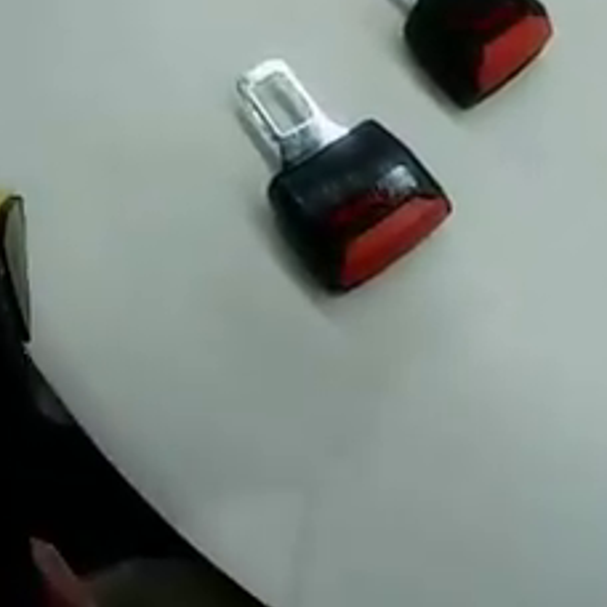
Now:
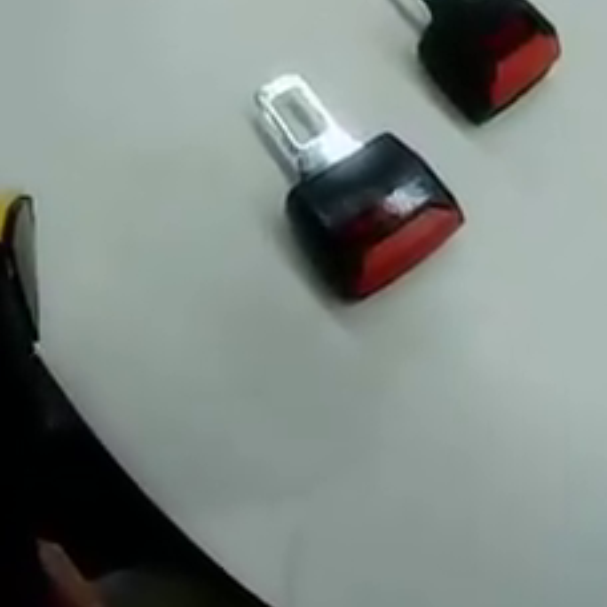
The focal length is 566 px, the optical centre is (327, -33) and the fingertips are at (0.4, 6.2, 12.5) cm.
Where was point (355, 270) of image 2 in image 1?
[339, 260]
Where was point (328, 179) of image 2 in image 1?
[311, 167]
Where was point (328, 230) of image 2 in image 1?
[311, 219]
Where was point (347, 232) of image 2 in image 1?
[330, 221]
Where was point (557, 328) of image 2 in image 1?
[552, 317]
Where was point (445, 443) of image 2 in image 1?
[437, 435]
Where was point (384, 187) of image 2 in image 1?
[368, 175]
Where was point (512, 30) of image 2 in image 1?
[501, 12]
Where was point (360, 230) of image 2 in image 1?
[344, 219]
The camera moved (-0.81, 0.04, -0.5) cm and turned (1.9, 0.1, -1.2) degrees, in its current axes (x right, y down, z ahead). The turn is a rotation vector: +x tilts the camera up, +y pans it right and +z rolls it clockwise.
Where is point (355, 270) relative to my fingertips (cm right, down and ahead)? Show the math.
Same point in image 1: (339, 260)
Lens distortion: too large to triangulate
Estimated depth ~ 17.1 cm
Right of the camera ~ 1.0 cm
Down from the camera ~ 10.2 cm
From the fingertips = (right, down, depth) - fingertips = (1.0, 10.2, 17.1) - (0.4, 6.2, 12.5) = (0.6, 4.0, 4.6) cm
Would the fingertips close on that exact spot? no
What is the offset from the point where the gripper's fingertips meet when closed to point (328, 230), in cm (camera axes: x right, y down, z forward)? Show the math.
Same point in image 1: (311, 219)
Lens distortion: too large to triangulate
Estimated depth ~ 17.6 cm
Right of the camera ~ 0.1 cm
Down from the camera ~ 8.9 cm
From the fingertips = (right, down, depth) - fingertips = (0.1, 8.9, 17.6) - (0.4, 6.2, 12.5) = (-0.3, 2.7, 5.1) cm
Would the fingertips close on that exact spot? no
